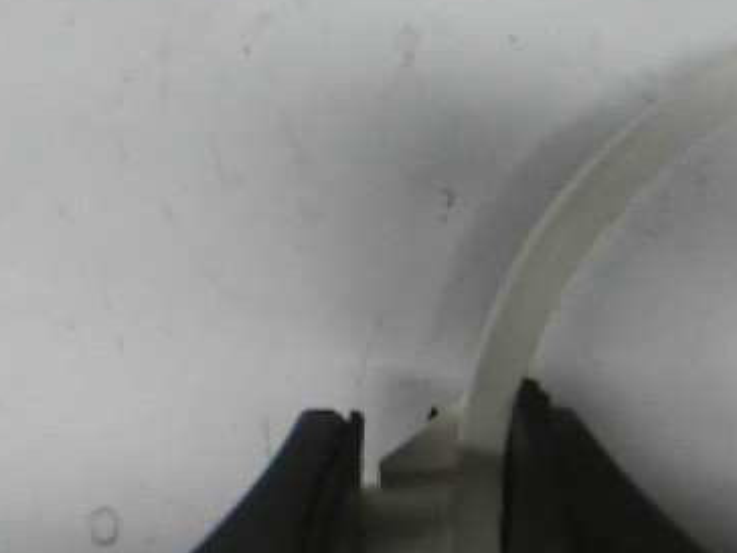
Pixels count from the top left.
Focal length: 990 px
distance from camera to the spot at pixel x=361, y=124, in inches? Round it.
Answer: 6 in
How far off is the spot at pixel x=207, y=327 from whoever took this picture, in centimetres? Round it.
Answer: 15 cm
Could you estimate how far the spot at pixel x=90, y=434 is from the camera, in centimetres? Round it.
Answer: 15 cm
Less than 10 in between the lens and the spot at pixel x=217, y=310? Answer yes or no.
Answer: yes
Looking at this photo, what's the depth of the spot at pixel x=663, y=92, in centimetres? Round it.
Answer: 14 cm
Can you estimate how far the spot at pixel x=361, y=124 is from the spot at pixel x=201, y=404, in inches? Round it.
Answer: 2 in
